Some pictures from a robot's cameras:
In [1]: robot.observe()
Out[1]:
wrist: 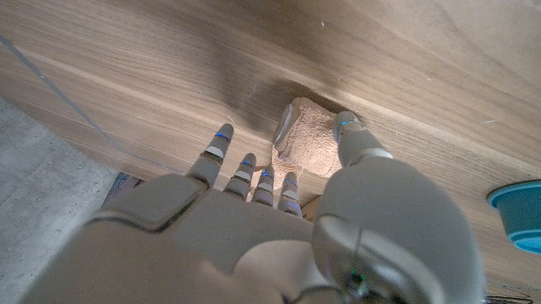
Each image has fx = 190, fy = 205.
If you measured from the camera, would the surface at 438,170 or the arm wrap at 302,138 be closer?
arm wrap at 302,138
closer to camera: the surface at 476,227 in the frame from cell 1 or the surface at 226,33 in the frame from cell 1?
surface at 226,33 in the frame from cell 1
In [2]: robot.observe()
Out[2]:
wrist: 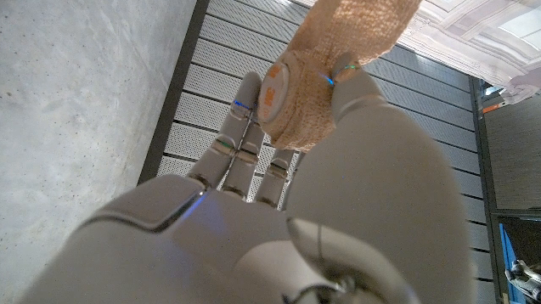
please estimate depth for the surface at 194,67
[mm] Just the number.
1294
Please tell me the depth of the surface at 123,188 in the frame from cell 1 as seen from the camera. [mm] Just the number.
690
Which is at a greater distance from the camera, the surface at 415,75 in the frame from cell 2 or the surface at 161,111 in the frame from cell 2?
surface at 415,75 in the frame from cell 2
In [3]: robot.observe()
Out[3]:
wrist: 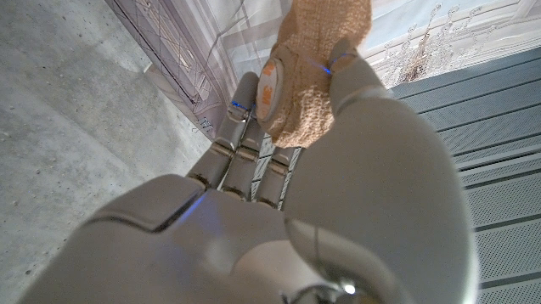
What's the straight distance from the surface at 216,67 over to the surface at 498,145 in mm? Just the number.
1672
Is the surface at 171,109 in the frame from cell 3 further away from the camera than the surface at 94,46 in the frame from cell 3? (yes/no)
yes
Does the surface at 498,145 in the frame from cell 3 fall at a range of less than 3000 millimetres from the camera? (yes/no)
yes
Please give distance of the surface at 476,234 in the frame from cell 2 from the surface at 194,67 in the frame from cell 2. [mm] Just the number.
2526
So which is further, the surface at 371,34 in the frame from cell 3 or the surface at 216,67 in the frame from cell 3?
surface at 216,67 in the frame from cell 3
